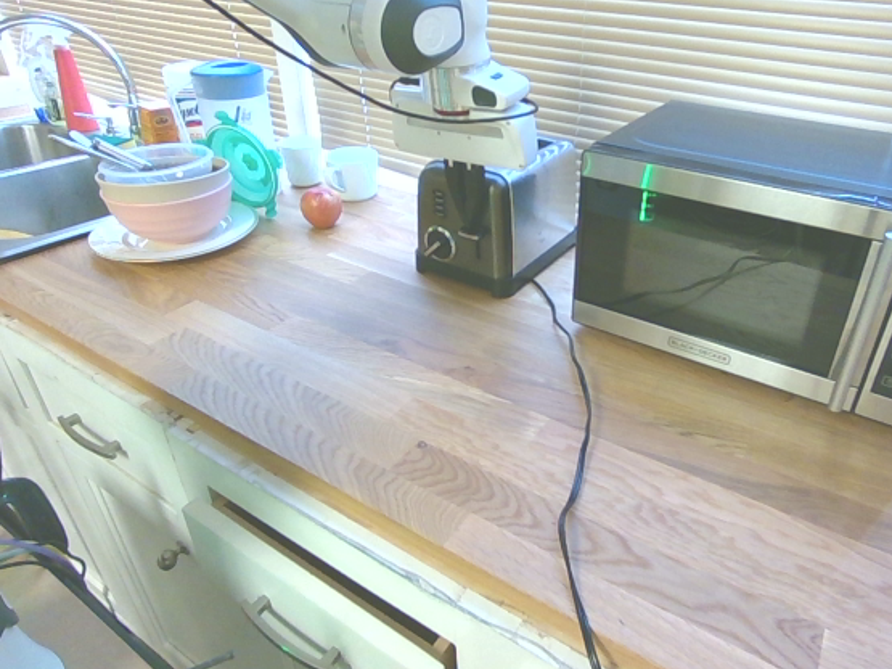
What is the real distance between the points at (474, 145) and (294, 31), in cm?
23.2
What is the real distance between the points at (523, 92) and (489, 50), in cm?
6.2
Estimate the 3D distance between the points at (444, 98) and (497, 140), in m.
0.077
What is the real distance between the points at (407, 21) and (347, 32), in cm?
7.0
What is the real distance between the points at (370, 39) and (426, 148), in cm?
20.8
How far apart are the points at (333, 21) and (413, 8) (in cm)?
9.3
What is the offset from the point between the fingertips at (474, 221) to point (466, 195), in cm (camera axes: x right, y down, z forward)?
-0.9, -3.0, -3.0
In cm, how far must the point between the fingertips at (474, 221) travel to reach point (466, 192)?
4.7
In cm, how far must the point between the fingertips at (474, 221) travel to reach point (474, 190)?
5.6
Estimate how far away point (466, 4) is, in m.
0.678
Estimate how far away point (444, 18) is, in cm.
63.8
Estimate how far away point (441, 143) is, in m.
0.803
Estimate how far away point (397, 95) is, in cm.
80.0
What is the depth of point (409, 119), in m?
0.810
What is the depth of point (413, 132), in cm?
81.6
